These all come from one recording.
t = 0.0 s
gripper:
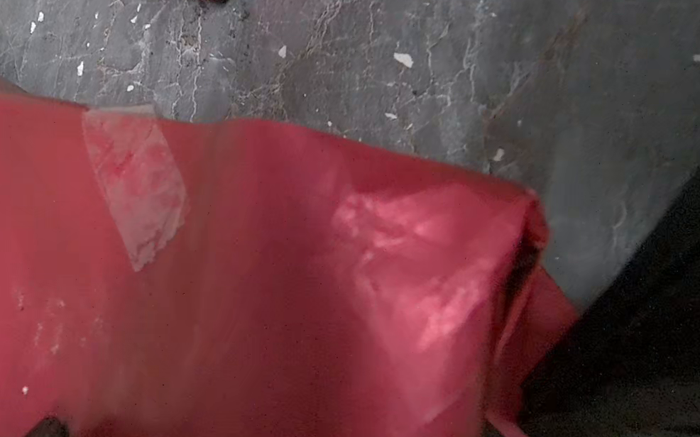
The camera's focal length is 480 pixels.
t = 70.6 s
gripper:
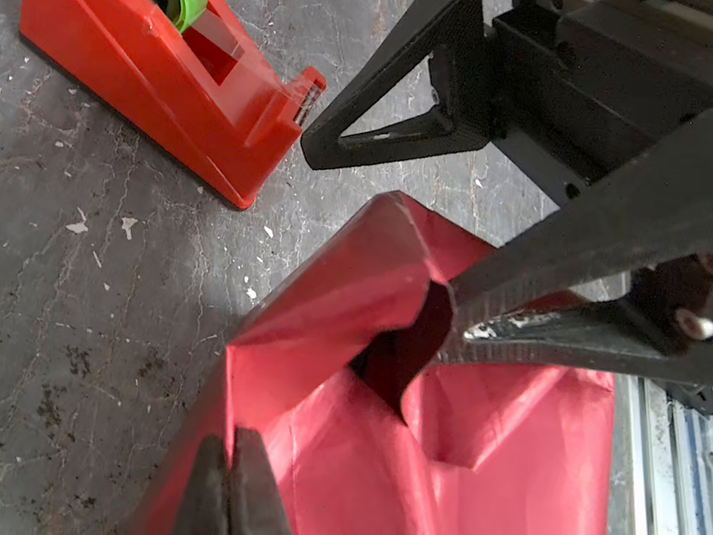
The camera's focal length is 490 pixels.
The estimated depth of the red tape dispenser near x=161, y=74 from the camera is 205 millimetres.
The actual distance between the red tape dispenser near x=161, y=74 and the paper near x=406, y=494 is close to 180 millimetres.
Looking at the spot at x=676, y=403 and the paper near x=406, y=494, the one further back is the spot at x=676, y=403.
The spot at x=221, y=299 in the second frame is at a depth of 247 millimetres.
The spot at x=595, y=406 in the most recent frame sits 161 millimetres from the camera.
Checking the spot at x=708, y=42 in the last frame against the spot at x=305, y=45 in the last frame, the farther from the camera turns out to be the spot at x=305, y=45 in the last frame.
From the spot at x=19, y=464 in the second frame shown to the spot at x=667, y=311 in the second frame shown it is 211 millimetres.
